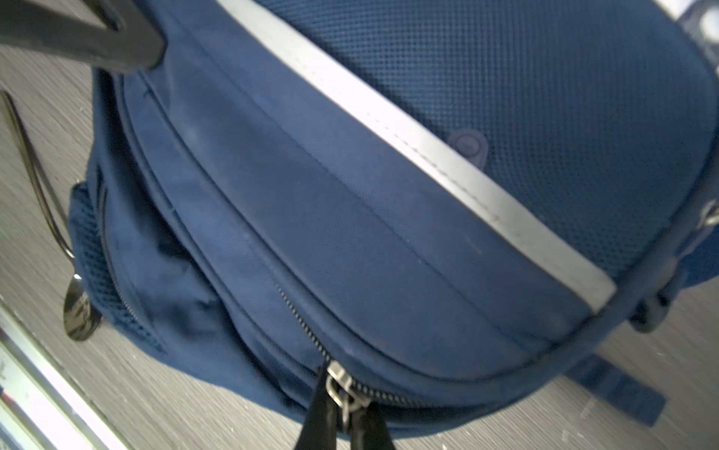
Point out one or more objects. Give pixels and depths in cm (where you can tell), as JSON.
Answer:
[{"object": "bag", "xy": [350, 233]}, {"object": "black spoon", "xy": [78, 311], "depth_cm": 19.1}]

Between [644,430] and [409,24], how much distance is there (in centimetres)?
30.3

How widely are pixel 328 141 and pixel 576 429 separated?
26.8 cm

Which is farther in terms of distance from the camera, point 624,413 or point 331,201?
point 624,413

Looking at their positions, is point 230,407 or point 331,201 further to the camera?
point 230,407

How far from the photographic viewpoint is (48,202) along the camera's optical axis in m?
0.210

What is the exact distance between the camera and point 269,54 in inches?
3.10

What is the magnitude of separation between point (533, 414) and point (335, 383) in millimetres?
204

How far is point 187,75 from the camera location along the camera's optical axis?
0.084 m

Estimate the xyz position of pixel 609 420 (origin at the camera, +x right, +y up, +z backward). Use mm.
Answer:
(196, -136, -187)

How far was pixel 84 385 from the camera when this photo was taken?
20.6cm

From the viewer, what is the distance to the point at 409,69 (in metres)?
0.078

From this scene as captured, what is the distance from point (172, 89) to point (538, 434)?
29.7 centimetres

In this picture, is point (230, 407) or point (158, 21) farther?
point (230, 407)

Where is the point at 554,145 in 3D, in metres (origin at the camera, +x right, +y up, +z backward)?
(0.067, 0.024, -0.081)

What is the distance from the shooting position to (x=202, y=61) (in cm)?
8.4

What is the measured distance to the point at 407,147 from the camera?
7.1cm

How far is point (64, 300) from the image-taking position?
0.207m
